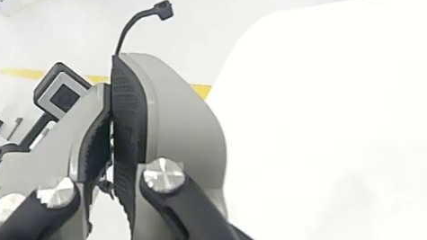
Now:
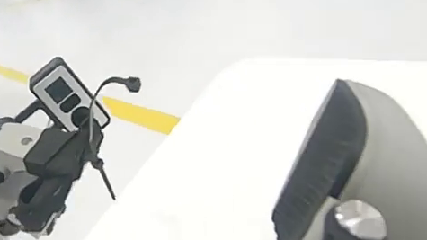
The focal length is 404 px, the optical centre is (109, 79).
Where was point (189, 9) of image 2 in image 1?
out of view
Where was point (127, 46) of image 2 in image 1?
[144, 24]
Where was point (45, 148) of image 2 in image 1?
moved
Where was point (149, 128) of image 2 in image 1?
hidden
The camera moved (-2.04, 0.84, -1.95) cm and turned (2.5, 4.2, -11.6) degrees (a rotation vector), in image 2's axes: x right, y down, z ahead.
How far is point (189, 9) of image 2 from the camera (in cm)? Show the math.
Match in image 1: out of view, so can't triangulate
Depth ≈ 257.8 cm
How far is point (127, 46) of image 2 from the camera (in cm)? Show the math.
Match in image 1: (144, 24)
Lens distortion: small
Without the rotation = (144, 24) rotated by (-2.5, -4.2, 11.6) degrees = (123, 47)
Disparity in x = 123 − 127 = -4 px, too small to triangulate
Depth ≈ 270.8 cm
